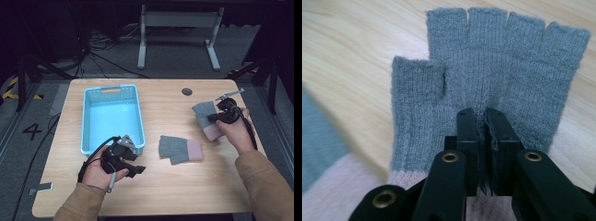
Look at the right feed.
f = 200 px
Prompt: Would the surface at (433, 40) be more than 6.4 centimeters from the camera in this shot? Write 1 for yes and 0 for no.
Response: 1

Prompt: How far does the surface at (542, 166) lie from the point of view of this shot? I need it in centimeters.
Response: About 6.2 centimeters from the camera.

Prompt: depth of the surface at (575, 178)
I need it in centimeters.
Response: I'd estimate 15.6 centimeters.

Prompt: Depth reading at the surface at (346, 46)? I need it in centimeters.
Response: It's about 21.4 centimeters away.

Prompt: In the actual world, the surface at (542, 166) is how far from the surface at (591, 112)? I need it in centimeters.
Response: Roughly 14.9 centimeters in a straight line.

